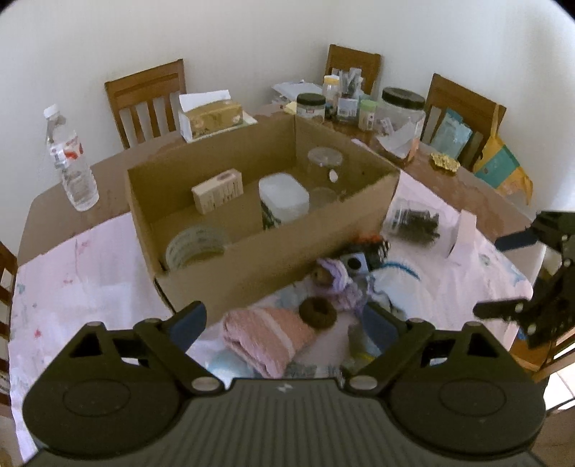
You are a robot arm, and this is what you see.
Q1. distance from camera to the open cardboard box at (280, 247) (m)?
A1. I'd estimate 0.24 m.

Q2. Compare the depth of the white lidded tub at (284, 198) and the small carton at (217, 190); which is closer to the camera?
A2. The nearer one is the white lidded tub.

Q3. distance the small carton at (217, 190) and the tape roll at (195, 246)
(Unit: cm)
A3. 10 cm

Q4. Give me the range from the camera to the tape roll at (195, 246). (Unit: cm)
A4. 33 cm.

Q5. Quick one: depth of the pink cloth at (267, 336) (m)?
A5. The depth is 0.21 m.

